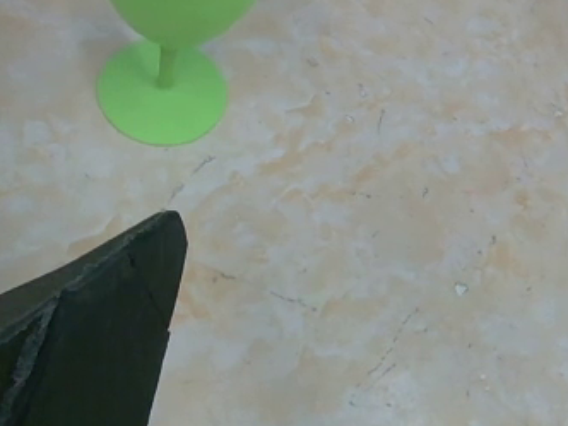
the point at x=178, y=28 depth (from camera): 298 mm
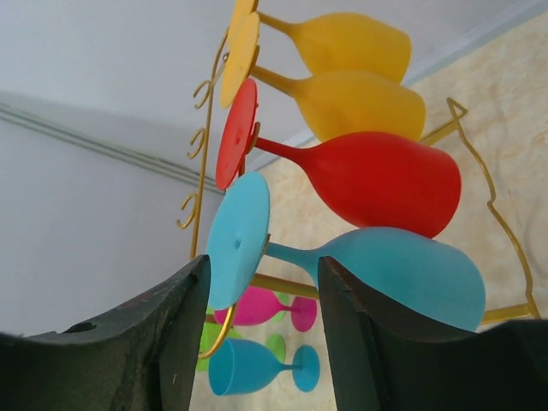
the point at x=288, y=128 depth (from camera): 811 mm
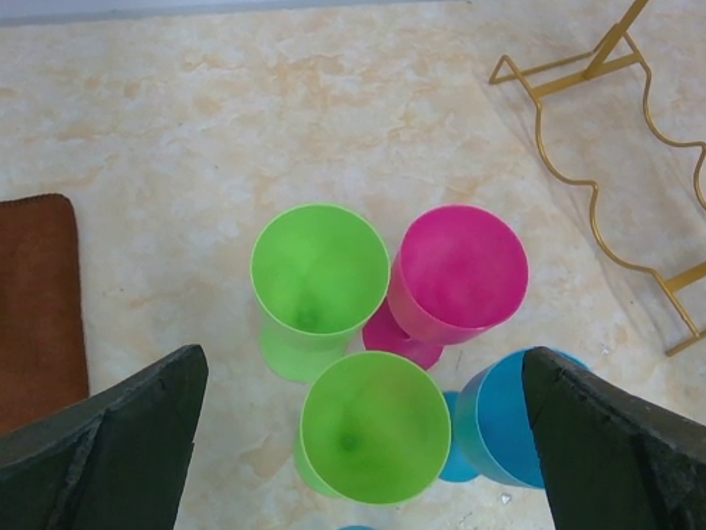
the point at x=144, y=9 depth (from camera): 586 mm
